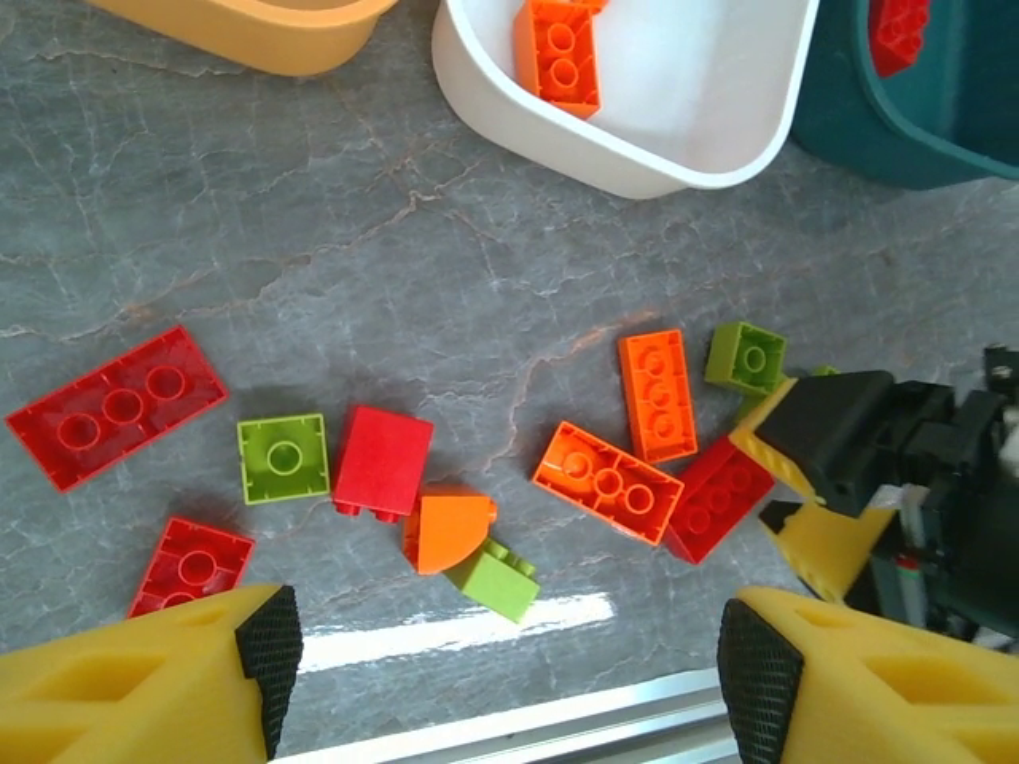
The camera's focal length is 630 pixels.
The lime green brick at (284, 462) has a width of 3cm.
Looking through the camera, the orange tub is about 21cm away.
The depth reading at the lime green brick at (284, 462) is 24cm.
